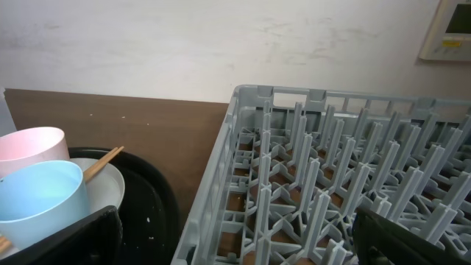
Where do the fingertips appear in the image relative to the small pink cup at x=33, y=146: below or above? Below
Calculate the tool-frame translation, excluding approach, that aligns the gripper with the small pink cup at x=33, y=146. Left 10 inches / down 3 inches
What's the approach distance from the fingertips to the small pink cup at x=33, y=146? 8 inches
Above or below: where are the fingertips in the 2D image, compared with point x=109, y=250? Above
